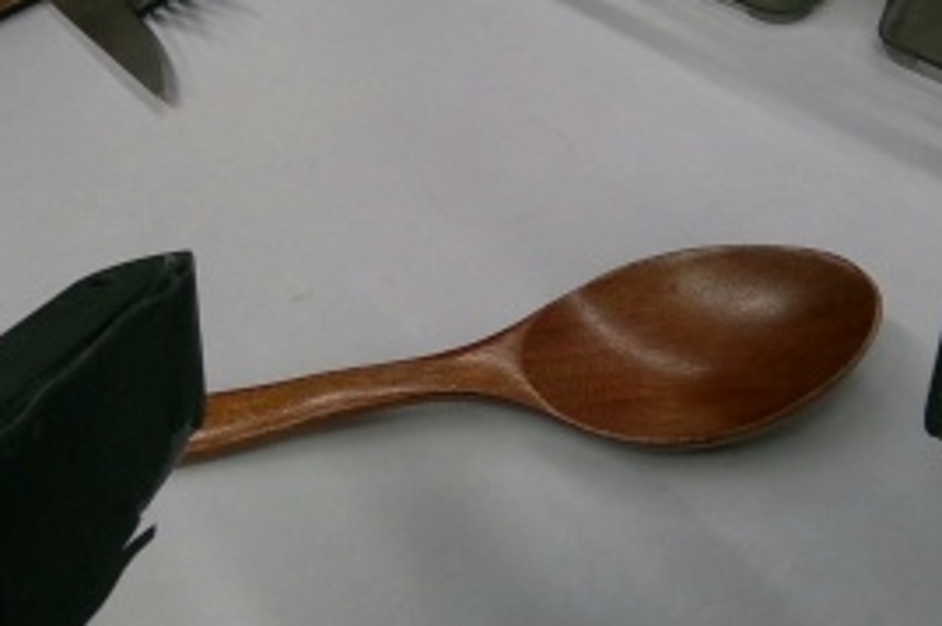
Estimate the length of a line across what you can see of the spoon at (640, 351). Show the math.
Real size ≈ 11.0 cm
Opposite edges: (297, 378), (873, 334)
Size in pixels = √((873 − 297)² + (378 − 334)²) = 578 px
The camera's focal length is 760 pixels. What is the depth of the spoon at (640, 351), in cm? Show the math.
Distance from the camera = focal length × real size / size in pixels = 760 × 11.0 / 578 = 14.5 cm
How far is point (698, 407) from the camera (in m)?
0.136
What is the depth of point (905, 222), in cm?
16.6
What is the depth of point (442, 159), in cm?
20.3
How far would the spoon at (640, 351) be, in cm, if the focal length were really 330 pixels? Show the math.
Distance from the camera = focal length × real size / size in pixels = 330 × 11.0 / 578 = 6.3 cm
